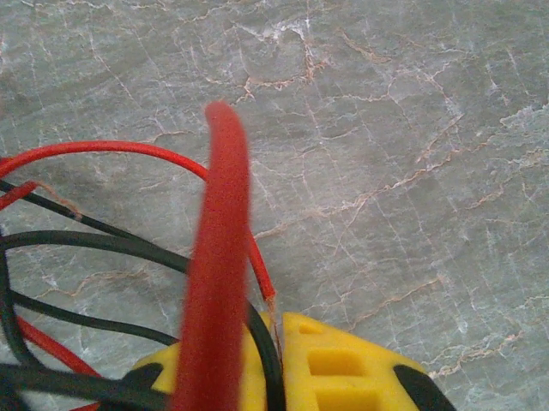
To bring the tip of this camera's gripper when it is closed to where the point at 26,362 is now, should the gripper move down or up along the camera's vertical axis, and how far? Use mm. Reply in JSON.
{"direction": "down", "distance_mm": 28}

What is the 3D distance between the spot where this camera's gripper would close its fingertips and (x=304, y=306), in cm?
5.6

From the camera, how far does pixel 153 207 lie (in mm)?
145

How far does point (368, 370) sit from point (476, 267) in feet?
0.400

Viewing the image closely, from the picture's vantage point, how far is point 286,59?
0.522 feet

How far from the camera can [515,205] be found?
0.163 metres

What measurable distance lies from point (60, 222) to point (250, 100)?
9.8cm

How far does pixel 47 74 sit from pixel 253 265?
4.89 inches

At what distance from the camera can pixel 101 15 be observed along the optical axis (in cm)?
15.2

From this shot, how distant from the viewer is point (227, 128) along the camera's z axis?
0.151 metres

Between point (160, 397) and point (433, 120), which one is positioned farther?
point (433, 120)

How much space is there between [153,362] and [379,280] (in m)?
0.113

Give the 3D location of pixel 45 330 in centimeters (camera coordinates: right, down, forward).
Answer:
(-9.5, 5.2, 13.5)

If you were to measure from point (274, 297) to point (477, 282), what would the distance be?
0.315 ft

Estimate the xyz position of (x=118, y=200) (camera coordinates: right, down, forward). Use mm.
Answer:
(-69, -1, 144)

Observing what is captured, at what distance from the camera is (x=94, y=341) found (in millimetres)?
137

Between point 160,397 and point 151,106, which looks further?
point 151,106

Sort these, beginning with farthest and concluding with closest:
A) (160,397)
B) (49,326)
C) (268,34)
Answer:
(268,34) → (49,326) → (160,397)

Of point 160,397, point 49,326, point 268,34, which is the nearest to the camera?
point 160,397

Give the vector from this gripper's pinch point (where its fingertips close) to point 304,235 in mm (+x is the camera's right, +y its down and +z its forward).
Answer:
(12, -21, 57)

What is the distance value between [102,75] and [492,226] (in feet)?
0.642

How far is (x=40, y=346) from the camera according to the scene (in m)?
0.134

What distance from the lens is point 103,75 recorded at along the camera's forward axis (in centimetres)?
14.9

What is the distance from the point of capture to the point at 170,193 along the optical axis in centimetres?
14.7

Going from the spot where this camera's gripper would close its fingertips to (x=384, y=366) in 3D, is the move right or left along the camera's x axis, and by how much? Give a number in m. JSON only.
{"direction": "right", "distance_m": 0.020}

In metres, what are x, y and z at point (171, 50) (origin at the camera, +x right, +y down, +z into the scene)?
(-0.049, -0.071, 0.154)
